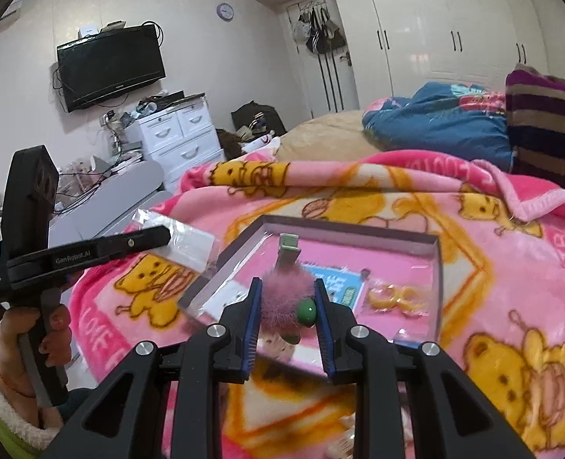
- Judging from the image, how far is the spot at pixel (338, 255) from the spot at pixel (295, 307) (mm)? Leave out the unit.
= 266
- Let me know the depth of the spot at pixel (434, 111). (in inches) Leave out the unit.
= 20.1
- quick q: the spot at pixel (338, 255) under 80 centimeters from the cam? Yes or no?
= Yes
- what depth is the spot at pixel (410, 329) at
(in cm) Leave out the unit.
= 22.5
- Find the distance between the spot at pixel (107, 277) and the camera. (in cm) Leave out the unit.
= 42.1
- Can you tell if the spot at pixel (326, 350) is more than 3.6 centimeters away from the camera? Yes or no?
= Yes
